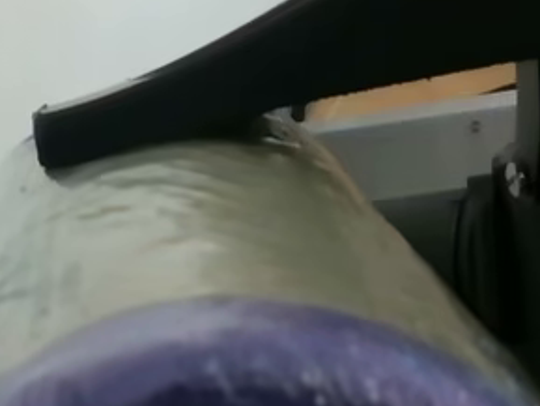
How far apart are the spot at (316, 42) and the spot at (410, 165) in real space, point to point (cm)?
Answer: 65 cm
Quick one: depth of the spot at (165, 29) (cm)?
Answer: 53 cm
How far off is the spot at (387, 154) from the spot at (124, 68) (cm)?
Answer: 32 cm
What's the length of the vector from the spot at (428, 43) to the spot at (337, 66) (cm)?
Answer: 1 cm
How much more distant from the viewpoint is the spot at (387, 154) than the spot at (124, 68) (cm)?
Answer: 28 cm
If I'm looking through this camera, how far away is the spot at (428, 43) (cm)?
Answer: 14 cm
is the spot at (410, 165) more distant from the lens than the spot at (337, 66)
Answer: yes
